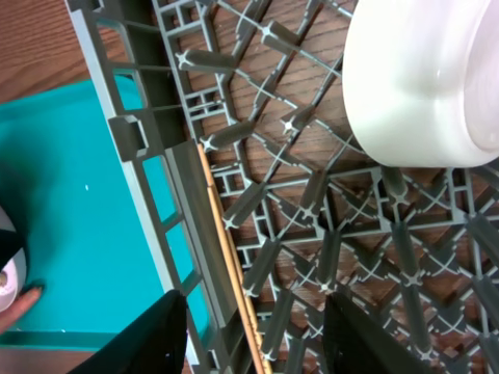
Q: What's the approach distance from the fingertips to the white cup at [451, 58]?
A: Around 6.8 centimetres.
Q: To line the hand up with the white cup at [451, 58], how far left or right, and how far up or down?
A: Right: 7.7 centimetres, up: 6.2 centimetres.
